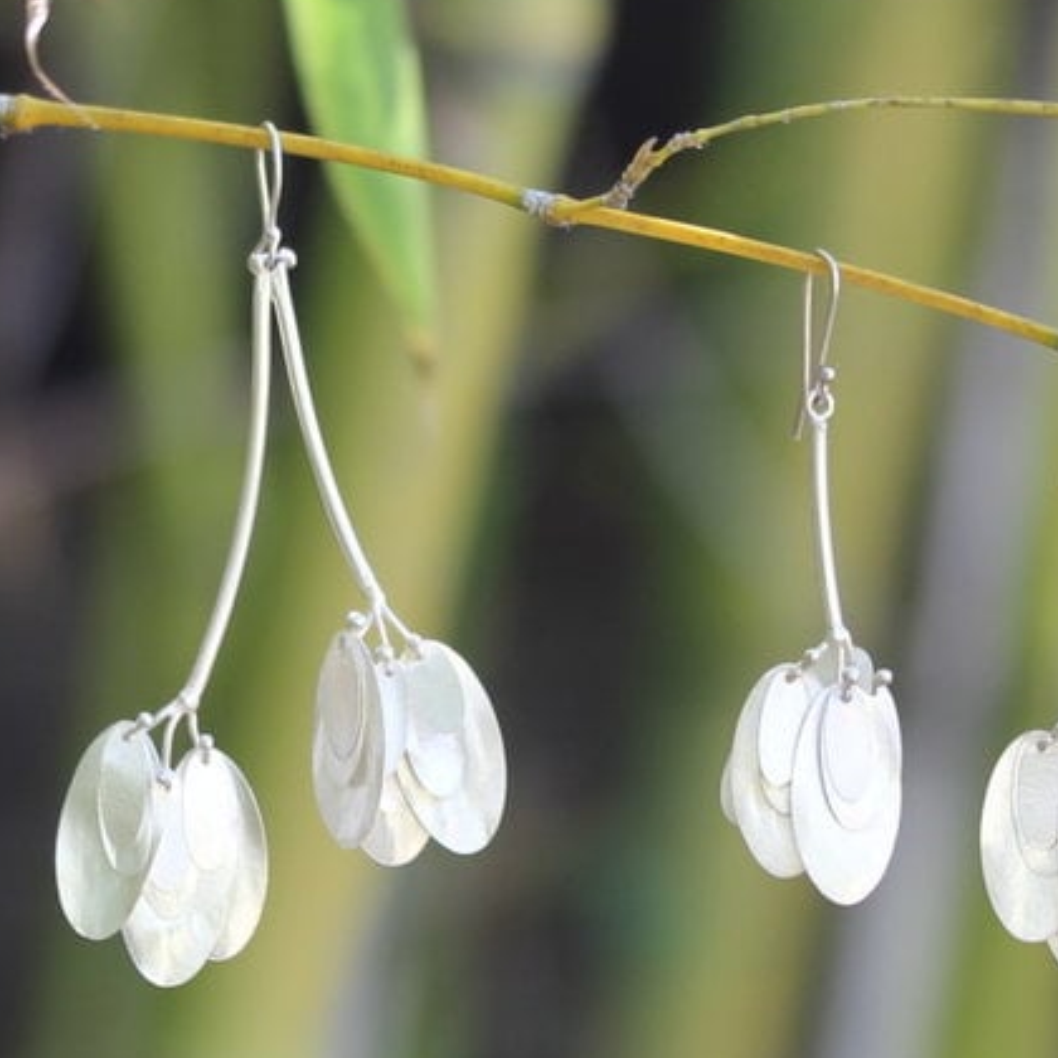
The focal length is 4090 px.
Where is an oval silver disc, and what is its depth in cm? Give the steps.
Pixel: (827, 832)
Edge pixels: (812, 704), (860, 898)
Size in the image = √((860 - 812)² + (898 - 704)²) = 200 px
Real size ≈ 1.4 cm
Distance = focal length × real size / size in the image = 4090 × 1.4 / 200 = 28.6 cm
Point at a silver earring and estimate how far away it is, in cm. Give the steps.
Pixel: (819, 704)
Edge pixels: (819, 890), (824, 255)
Size in the image = √((824 - 819)² + (890 - 255)²) = 635 px
Real size ≈ 4.5 cm
Distance = focal length × real size / size in the image = 4090 × 4.5 / 635 = 29.0 cm
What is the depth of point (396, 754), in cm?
28.4
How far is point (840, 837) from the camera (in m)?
0.286
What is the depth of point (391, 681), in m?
0.284
